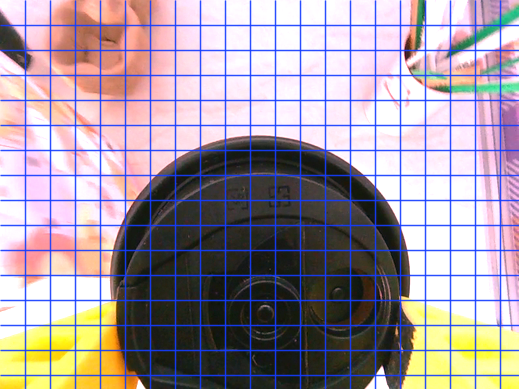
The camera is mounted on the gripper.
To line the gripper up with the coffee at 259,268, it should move 0 mm to the left and 23 mm up.
